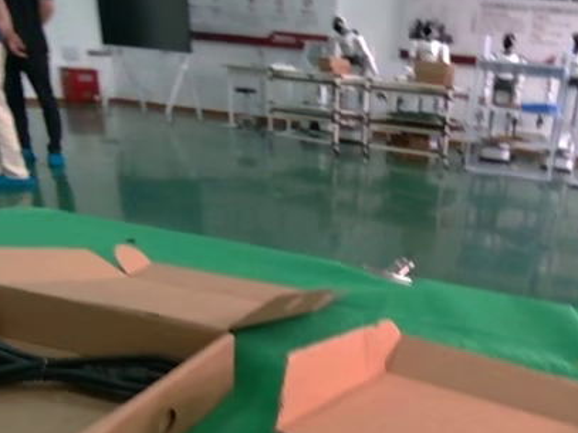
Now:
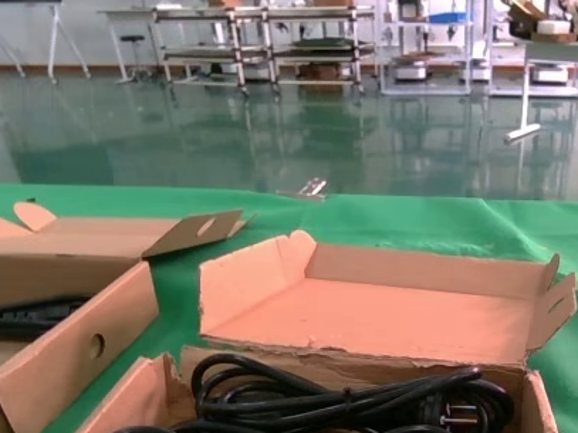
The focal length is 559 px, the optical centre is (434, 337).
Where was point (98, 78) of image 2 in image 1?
[208, 121]
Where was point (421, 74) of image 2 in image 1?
[504, 156]
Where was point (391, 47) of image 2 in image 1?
[480, 128]
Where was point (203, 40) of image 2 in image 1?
[308, 100]
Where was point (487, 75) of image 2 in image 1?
[570, 166]
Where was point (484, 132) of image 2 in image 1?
[558, 219]
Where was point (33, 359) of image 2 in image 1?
out of view
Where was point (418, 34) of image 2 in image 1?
[507, 119]
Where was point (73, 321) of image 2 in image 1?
[149, 395]
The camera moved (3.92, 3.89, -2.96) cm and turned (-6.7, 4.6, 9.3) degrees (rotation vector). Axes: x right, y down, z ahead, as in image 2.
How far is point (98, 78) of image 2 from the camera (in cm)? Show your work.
In image 1: (208, 121)
Lens distortion: small
Without the rotation = (208, 121) rotated by (6.7, -4.6, -9.3) degrees = (99, 79)
Disparity in x = 99 - 98 = 1 px, too small to triangulate
Depth: about 534.6 cm
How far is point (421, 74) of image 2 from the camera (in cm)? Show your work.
In image 1: (504, 156)
Lens distortion: small
Without the rotation = (504, 156) rotated by (6.7, -4.6, -9.3) degrees = (424, 76)
Disparity in x = 424 - 421 = 3 px, too small to triangulate
Depth: about 478.1 cm
